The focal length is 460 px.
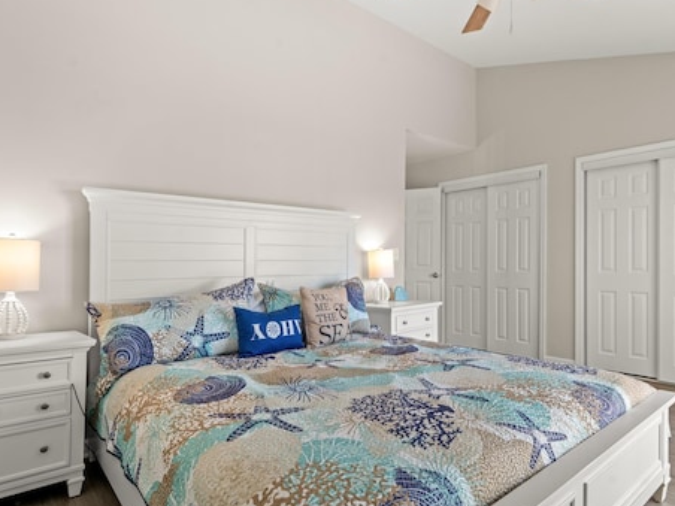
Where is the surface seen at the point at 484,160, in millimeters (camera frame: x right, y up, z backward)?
(1618, 1019, -5172)

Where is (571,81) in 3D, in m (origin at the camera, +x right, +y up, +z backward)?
(2.24, 1.64, -4.53)

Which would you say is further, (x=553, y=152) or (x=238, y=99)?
(x=553, y=152)

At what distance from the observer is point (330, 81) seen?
3.81 m

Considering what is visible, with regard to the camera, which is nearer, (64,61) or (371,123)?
(64,61)

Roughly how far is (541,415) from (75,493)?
2.05m

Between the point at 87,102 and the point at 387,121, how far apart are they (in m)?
2.56

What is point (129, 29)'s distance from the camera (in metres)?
2.73

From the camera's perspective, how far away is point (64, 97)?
2.50m

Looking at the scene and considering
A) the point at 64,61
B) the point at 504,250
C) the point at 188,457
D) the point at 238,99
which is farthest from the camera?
the point at 504,250

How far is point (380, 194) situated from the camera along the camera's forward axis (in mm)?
4224

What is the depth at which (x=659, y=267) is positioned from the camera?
410 cm

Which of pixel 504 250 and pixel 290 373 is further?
pixel 504 250

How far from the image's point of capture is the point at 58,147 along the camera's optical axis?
248 cm

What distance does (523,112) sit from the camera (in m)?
4.85

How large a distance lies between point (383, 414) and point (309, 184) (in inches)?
97.1

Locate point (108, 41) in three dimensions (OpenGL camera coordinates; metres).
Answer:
(-1.32, 1.22, -2.65)

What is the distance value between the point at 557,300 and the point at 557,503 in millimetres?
3657

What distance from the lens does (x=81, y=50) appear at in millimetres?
2554

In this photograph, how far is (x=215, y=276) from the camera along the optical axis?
9.81ft

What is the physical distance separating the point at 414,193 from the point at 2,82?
13.7ft

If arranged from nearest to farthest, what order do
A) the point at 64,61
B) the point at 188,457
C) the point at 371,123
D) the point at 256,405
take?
the point at 188,457, the point at 256,405, the point at 64,61, the point at 371,123

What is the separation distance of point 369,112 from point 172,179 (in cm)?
197
